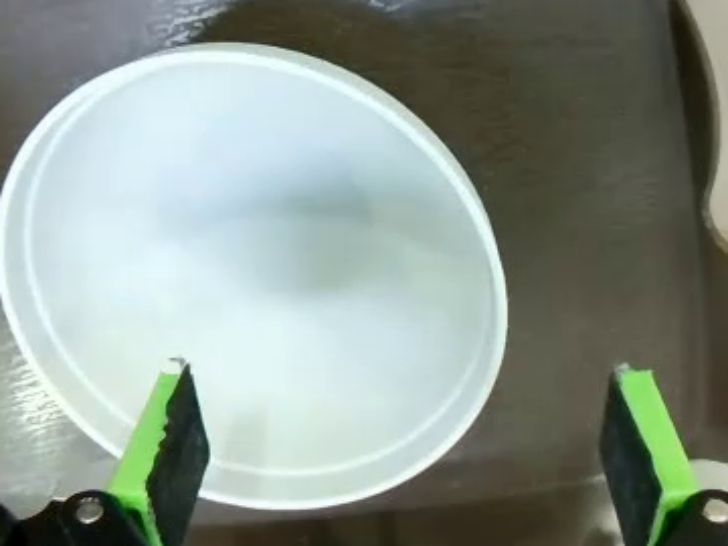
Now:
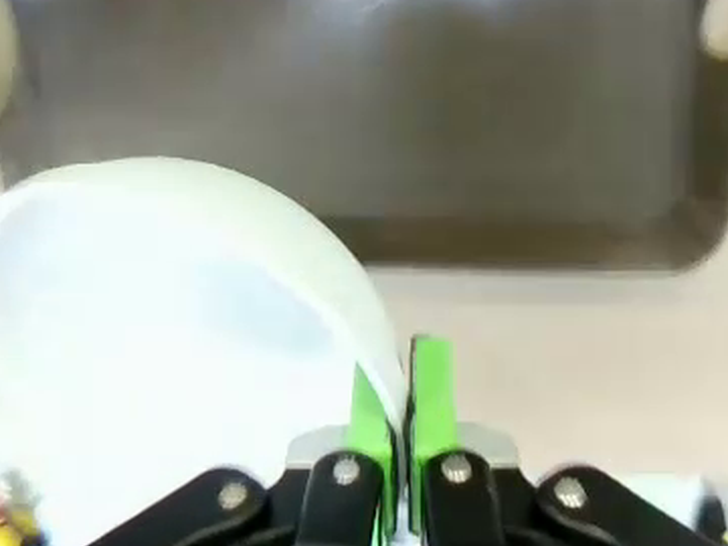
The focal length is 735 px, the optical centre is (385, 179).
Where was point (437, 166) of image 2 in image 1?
hidden
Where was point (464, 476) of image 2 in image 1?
on the gripper
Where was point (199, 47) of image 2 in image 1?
out of view
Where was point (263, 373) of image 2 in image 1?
out of view
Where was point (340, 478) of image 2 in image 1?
on the gripper
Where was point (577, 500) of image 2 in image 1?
on the gripper
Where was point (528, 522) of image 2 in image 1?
on the gripper
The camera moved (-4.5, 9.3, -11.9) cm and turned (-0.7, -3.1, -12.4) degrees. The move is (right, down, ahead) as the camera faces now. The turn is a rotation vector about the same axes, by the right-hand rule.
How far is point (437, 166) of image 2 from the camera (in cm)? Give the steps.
In image 1: hidden, so can't triangulate
Depth by eye ≈ 35.6 cm
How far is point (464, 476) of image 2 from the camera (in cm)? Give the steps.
In image 1: it moves with the camera, so can't triangulate
Depth by eye ≈ 10.4 cm
